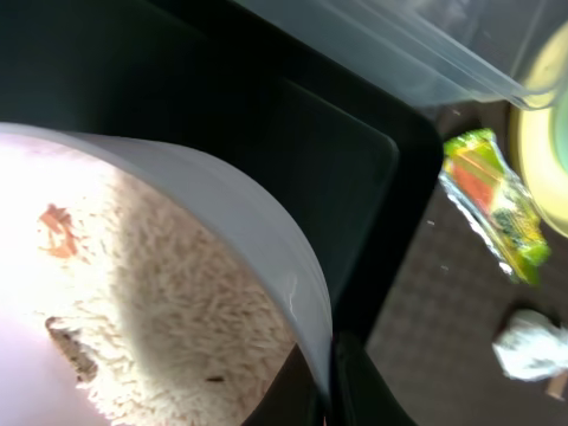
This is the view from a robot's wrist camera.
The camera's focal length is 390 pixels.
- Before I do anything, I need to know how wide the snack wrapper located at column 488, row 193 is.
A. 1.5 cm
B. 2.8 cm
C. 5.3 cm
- C.
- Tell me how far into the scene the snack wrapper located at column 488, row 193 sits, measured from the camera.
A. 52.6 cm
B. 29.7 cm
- B.
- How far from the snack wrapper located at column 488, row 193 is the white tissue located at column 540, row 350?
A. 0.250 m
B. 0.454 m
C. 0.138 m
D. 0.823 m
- C.
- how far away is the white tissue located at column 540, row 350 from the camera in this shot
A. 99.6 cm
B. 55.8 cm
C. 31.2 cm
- C.
